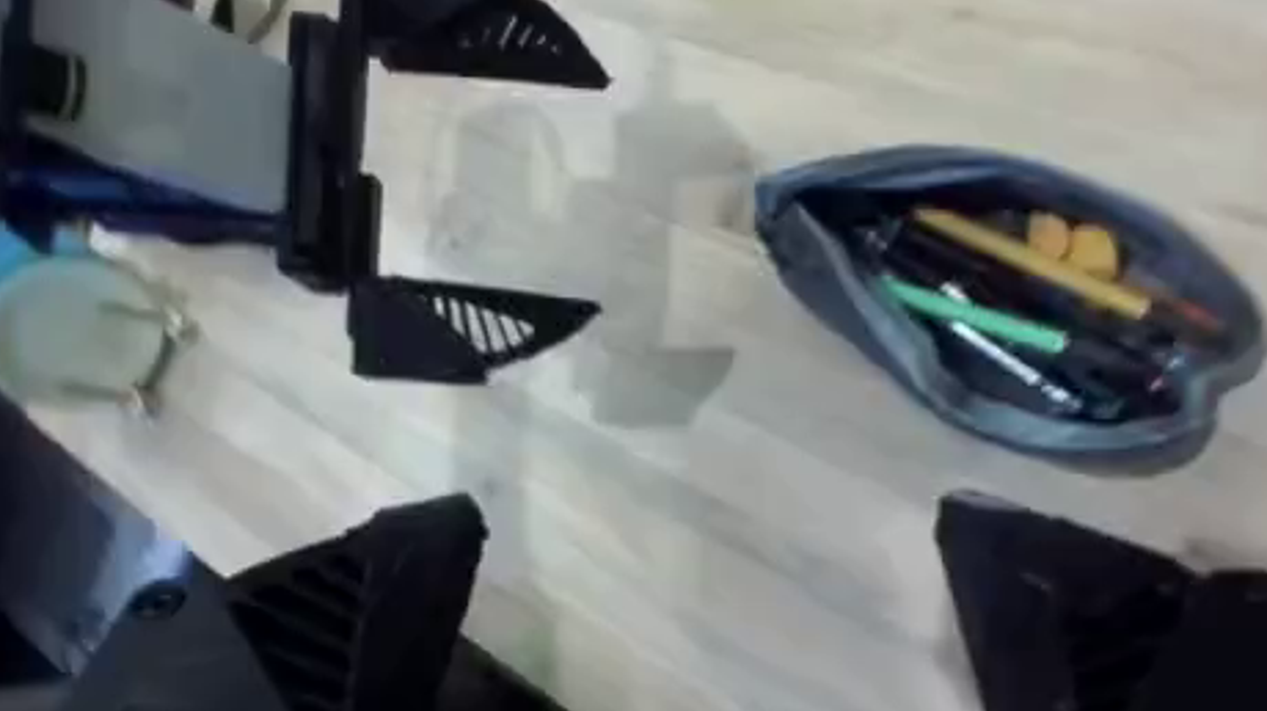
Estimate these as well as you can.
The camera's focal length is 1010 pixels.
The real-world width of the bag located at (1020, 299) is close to 11.6 cm.
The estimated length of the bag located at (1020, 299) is 22.5 cm.
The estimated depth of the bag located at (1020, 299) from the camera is 45.2 cm.
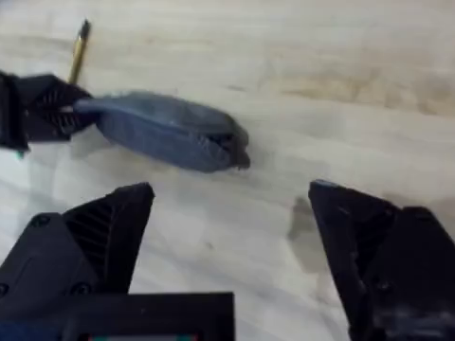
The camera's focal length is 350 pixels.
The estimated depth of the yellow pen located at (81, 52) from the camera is 59.0 cm.
